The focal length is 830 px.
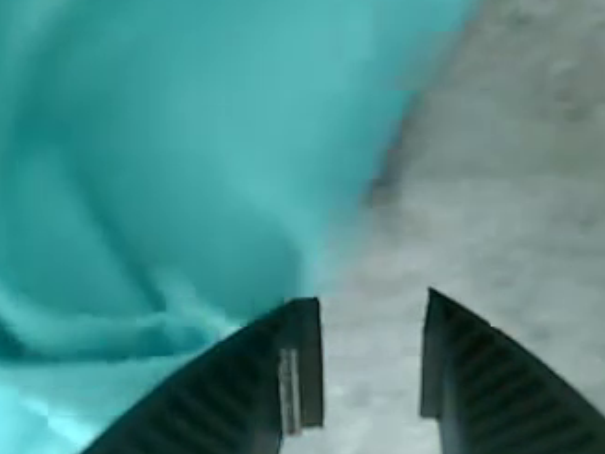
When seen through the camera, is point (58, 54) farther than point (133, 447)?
Yes

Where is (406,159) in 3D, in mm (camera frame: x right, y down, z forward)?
(17, -11, 135)

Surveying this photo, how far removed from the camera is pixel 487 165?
136 mm

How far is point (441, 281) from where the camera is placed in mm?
147

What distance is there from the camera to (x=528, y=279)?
0.147m

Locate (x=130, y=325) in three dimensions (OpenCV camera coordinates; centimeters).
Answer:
(-2.9, 1.6, 14.4)

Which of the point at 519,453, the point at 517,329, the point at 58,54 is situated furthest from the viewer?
the point at 517,329

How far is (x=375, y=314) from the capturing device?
15.0cm

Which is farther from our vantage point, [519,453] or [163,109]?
[163,109]

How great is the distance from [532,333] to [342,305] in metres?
0.036

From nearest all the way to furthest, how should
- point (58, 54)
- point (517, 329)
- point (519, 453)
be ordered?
1. point (519, 453)
2. point (58, 54)
3. point (517, 329)

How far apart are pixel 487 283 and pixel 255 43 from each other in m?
0.059

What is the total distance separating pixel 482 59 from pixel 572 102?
1.7cm

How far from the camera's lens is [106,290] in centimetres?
14.2

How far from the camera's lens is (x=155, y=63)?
0.129 metres

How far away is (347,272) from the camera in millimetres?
144

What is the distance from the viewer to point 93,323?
0.143 meters

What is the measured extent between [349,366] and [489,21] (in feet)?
0.223

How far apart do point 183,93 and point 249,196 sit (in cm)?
1.9

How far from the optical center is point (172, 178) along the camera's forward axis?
13.5cm

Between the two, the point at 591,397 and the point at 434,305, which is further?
the point at 591,397

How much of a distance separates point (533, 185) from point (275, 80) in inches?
1.85

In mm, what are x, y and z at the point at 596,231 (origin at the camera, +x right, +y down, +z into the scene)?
(51, 1, 142)
